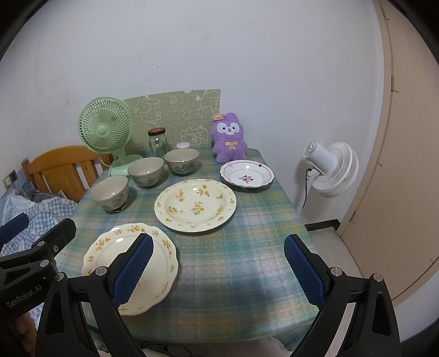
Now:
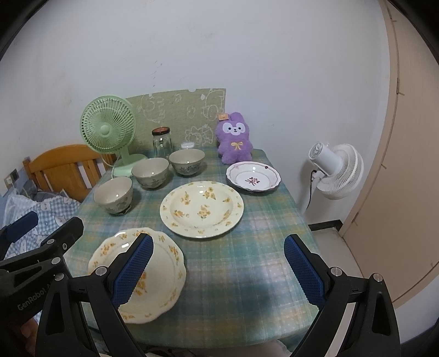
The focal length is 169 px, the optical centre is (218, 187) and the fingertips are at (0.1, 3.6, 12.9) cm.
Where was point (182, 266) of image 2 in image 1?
[174, 259]
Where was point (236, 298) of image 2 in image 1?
[229, 292]
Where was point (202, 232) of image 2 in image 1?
[195, 227]
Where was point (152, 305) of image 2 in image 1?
[144, 298]
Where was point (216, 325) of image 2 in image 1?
[209, 319]
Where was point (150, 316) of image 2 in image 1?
[142, 308]
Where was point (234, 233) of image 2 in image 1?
[227, 229]
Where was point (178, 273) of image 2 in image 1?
[170, 266]
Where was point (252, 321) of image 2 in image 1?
[245, 316]
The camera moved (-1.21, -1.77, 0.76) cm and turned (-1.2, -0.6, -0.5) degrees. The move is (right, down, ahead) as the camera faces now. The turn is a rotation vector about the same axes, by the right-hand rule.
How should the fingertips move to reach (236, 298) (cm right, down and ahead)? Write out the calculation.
In image 1: (229, 292)
Lens distortion: too large to triangulate
Estimated depth ≈ 25.7 cm
Right of the camera ≈ 3.2 cm
Down from the camera ≈ 19.9 cm
Offset = (right, down, depth) − fingertips = (3.2, 19.9, 25.7) − (0.1, 3.6, 12.9) = (3.1, 16.3, 12.8) cm
Between the fingers? no
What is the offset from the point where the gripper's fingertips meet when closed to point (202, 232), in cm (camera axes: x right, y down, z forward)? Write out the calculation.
In image 1: (195, 227)
Lens distortion: small
Corrected for the turn = (195, 227) rotated by (1.2, 0.6, 0.5) degrees = (197, 223)
Shift in y = 223 − 232 = -9 px, too small to triangulate
Estimated depth ≈ 34.3 cm
Right of the camera = (x − centre x) × depth / focal length = (202 − 218) × 34.3 / 169 = -3.2 cm
Down from the camera = (y − centre y) × depth / focal length = (232 − 187) × 34.3 / 169 = 9.1 cm
Offset = (right, down, depth) − fingertips = (-3.2, 9.1, 34.3) − (0.1, 3.6, 12.9) = (-3.3, 5.5, 21.4) cm
Between the fingers? no
